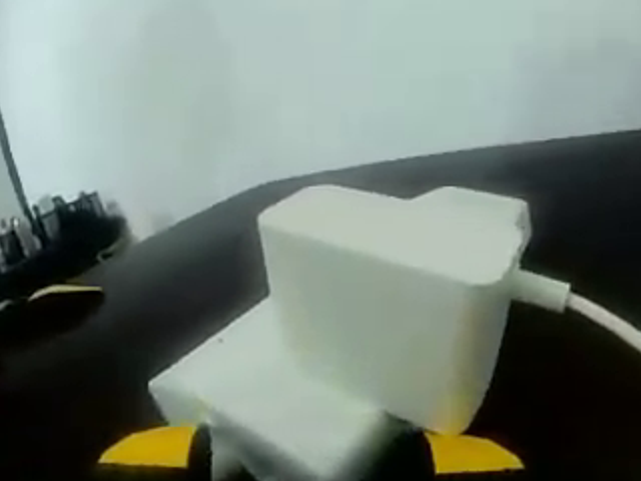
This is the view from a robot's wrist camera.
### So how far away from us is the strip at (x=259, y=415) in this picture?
Roughly 117 millimeters

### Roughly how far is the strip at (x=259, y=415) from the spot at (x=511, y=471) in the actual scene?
Roughly 72 millimeters

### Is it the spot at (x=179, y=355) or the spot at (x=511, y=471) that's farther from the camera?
The spot at (x=179, y=355)

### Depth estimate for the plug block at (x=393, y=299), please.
Roughly 90 millimeters

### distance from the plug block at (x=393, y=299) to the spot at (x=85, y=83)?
Roughly 1355 millimeters

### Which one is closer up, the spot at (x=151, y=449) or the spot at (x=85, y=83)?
The spot at (x=151, y=449)

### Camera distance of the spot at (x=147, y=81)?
Roughly 923 millimeters

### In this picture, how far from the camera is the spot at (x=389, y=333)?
Roughly 96 millimeters

